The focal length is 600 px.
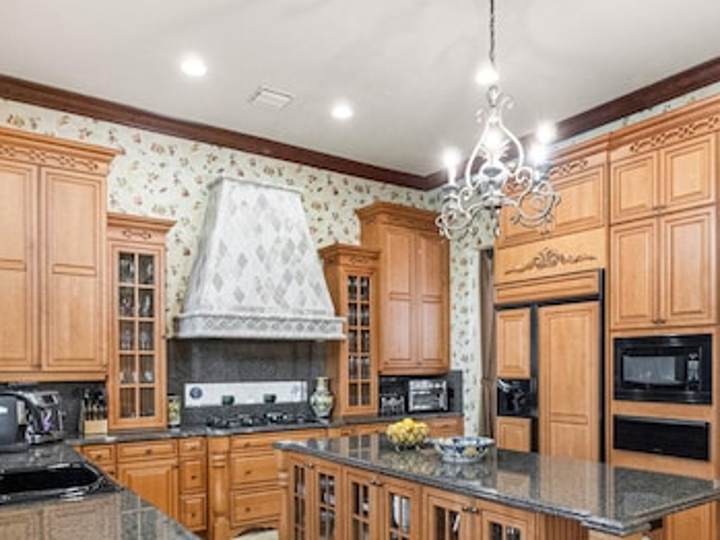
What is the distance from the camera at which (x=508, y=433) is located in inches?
179

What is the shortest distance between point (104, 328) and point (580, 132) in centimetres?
396

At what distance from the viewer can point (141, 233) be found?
15.3 feet

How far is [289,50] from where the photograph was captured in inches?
154

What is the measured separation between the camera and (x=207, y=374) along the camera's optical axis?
5.02 m

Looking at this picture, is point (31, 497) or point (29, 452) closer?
point (31, 497)

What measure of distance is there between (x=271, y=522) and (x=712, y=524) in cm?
314

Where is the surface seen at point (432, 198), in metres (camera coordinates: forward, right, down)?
(6.54, 0.78, -0.71)

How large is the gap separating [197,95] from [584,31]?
263cm

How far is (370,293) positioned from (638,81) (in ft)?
9.09

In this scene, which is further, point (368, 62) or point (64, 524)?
point (368, 62)

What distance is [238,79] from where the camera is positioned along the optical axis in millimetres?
4309

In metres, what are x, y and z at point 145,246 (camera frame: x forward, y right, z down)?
(4.68, -1.60, -0.14)

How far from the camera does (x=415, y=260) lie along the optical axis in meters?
5.92

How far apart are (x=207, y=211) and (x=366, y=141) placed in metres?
1.48

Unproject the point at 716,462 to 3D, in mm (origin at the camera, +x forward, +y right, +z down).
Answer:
(3330, 2125, 1149)

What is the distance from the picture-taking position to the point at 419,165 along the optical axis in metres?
6.07

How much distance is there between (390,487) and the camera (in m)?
2.72

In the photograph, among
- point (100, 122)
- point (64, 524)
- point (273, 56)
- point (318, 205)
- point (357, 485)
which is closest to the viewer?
point (64, 524)

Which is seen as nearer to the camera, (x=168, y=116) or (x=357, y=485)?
(x=357, y=485)

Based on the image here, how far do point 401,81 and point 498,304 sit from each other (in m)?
1.83

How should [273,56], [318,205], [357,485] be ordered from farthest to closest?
[318,205]
[273,56]
[357,485]

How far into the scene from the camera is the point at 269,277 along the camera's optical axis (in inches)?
199
